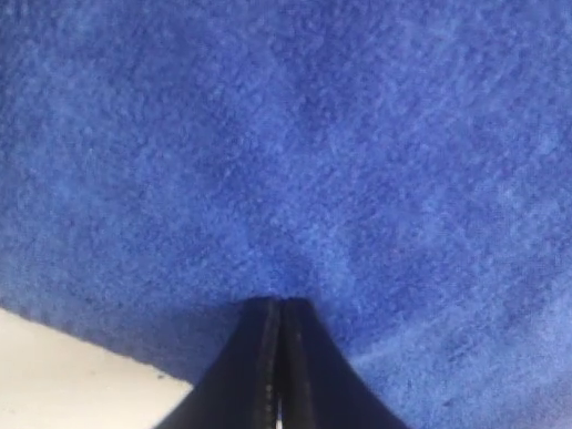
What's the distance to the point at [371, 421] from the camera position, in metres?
I'd say 0.074 m.
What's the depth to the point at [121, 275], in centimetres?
Roughly 11.1 cm from the viewpoint.
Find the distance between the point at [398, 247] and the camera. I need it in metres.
I'd say 0.119 m.
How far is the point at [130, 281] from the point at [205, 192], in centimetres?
Roughly 2.5 cm.
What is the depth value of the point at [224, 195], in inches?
Its depth is about 4.2 in.
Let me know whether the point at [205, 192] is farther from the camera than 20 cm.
no
